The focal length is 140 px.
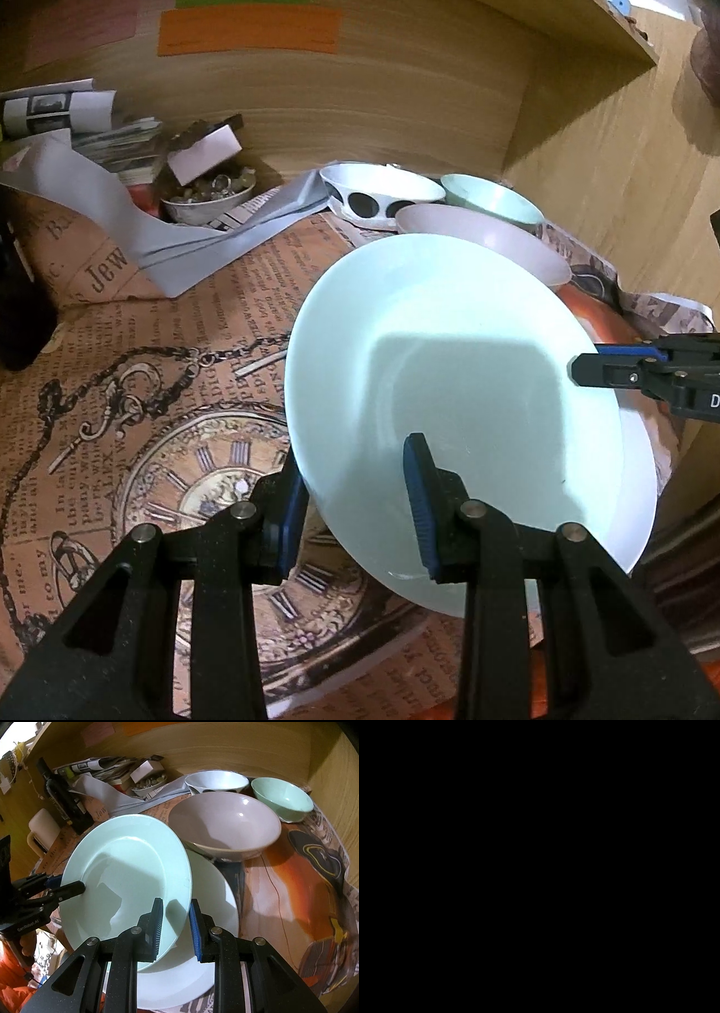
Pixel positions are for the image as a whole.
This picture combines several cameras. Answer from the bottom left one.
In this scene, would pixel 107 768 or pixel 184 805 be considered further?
pixel 107 768

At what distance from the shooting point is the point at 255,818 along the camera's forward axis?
198 millimetres

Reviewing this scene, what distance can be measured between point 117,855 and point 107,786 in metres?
0.276

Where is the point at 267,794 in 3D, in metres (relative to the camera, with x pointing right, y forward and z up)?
(0.210, 0.263, 0.172)

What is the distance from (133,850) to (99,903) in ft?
0.261

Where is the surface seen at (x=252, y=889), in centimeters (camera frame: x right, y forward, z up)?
(8.9, 16.0, -2.7)

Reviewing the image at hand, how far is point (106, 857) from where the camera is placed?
0.578ft

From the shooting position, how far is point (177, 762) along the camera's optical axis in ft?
1.107

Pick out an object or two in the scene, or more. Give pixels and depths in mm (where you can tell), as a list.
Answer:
- dark glass bottle (60, 792)
- wide pale lilac-grey bowl (227, 825): 233 mm
- small mint-green bowl (283, 795): 246 mm
- larger round white ceramic plate (215, 900): 139 mm

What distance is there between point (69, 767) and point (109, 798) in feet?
0.604

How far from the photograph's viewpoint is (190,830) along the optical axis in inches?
8.43

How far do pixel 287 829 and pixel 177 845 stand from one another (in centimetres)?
22.9

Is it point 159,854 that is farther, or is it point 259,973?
point 159,854

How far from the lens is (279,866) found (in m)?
0.170

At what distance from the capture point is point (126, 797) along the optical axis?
1.158ft

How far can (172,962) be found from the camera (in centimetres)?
11.8

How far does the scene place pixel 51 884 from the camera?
149 mm
